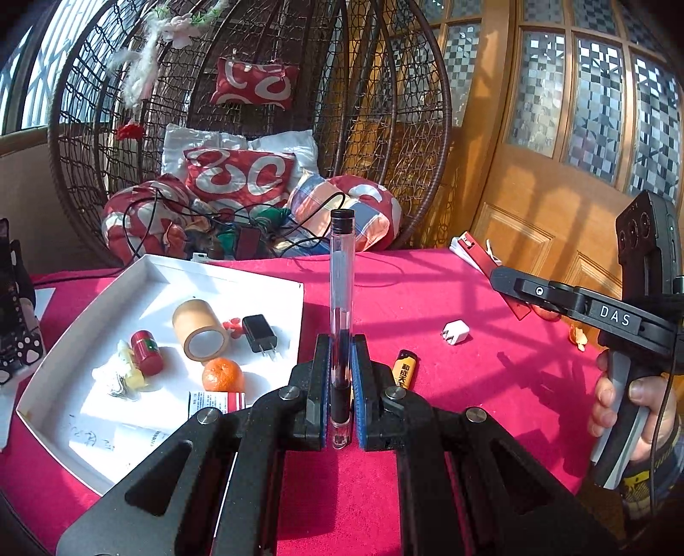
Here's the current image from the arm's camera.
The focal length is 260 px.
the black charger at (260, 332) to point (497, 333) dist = 39 cm
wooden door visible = 1
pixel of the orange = (222, 375)
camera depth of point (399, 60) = 62 cm
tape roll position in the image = (200, 328)
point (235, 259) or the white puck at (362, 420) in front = not in this picture
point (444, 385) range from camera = 28 cm
